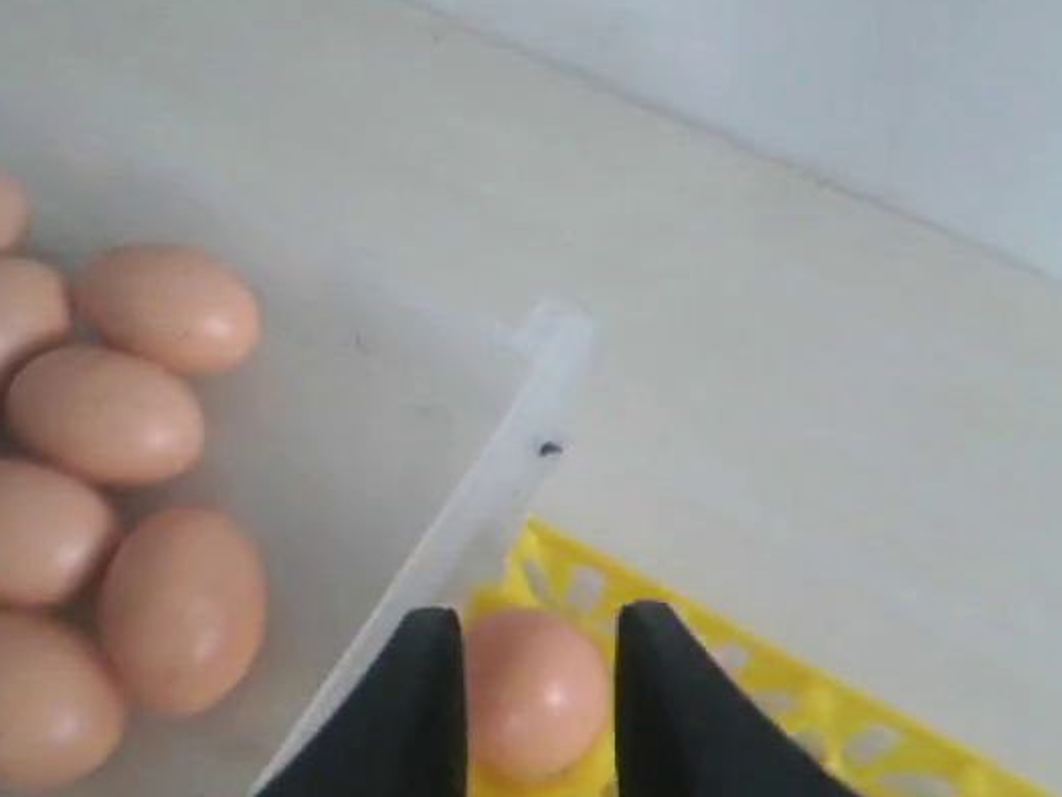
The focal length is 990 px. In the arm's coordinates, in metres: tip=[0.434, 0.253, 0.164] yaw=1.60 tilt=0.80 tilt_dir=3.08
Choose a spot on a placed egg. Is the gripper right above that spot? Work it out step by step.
Placed egg: at (533, 688)
Spot straight below the gripper: (449, 792)
Gap right in the picture ~ 0.016 m
Gap up in the picture ~ 0.019 m
Picture right, in the arm's axes = (cos(yaw), sin(yaw)) = (cos(1.60), sin(1.60)) = (-0.029, 1.000)
Picture up, in the arm's axes = (-sin(yaw), cos(yaw)) = (-1.000, -0.029)
Move = gap right * picture right + gap up * picture up = 0.016 * (-0.029, 1.000) + 0.019 * (-1.000, -0.029) = (-0.019, 0.015) m
Goal = tip + move = (0.434, 0.253) + (-0.019, 0.015) = (0.415, 0.268) m
Distance to move = sqrt((-0.019)**2 + 0.015**2) = 0.024 m
Lined up (within 0.02 m)? 0.024 >= 0.02, so no
